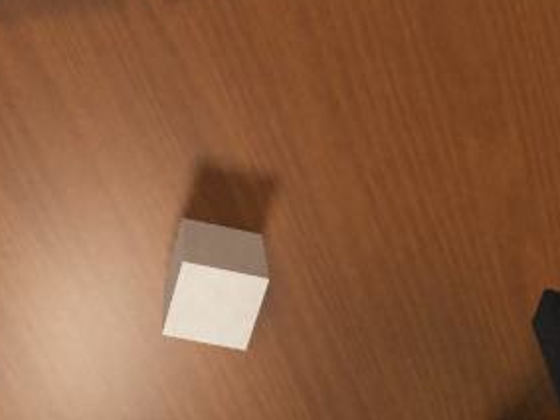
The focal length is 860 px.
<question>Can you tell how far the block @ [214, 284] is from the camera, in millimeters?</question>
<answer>Maybe 237 millimeters.</answer>
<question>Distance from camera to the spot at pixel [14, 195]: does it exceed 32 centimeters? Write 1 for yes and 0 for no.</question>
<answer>0</answer>
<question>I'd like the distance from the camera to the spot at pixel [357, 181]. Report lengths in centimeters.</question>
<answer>Estimated at 25.4 centimeters.</answer>
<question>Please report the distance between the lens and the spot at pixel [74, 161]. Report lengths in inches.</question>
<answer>9.5 inches or so.</answer>
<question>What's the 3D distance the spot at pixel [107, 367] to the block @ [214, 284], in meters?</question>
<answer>Estimated: 0.062 meters.</answer>
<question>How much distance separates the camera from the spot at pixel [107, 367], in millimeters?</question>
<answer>The camera is 276 millimeters from the spot at pixel [107, 367].</answer>
